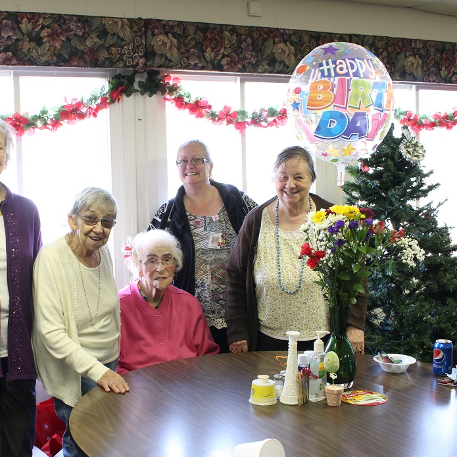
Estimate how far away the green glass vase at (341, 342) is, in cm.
200.6
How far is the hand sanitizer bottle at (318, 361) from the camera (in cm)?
196.3
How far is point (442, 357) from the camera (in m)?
2.128
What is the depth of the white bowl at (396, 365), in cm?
221.3
